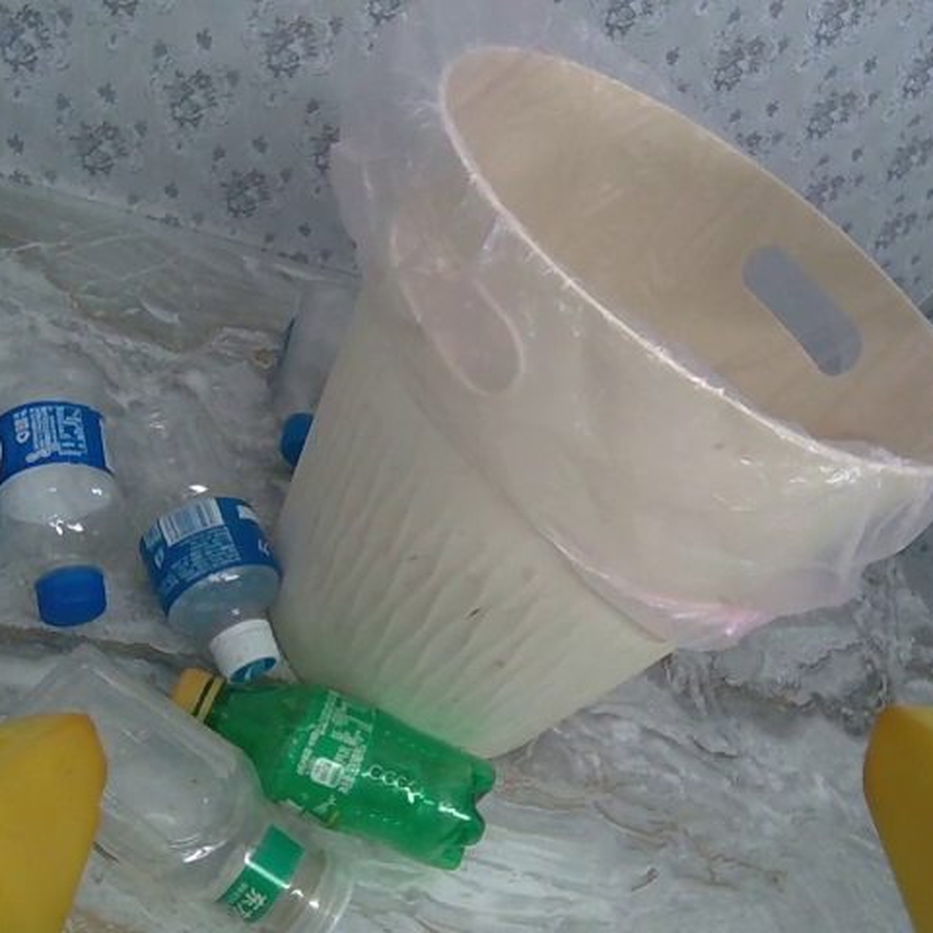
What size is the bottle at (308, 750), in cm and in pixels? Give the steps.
Real size ≈ 15.9 cm
Opposite edges: (173, 695), (482, 821)
Apparent size = √((482 - 173)² + (821 - 695)²) = 334 px
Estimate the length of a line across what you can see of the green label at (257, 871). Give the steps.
Real size ≈ 2.0 cm
Opposite edges: (244, 860), (280, 890)
Apparent size = √((280 - 244)² + (890 - 860)²) = 47 px
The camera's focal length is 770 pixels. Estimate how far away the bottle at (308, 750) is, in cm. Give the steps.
Depth = focal length × real size / apparent size = 770 × 15.9 / 334 = 36.7 cm
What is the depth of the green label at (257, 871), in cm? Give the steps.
Depth = focal length × real size / apparent size = 770 × 2.0 / 47 = 32.8 cm
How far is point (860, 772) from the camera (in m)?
0.583
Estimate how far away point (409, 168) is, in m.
0.253
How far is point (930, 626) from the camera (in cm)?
76.7
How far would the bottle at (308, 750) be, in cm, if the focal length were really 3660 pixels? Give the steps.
Depth = focal length × real size / apparent size = 3660 × 15.9 / 334 = 174.2 cm
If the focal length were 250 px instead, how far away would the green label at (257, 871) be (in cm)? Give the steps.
Depth = focal length × real size / apparent size = 250 × 2.0 / 47 = 10.6 cm
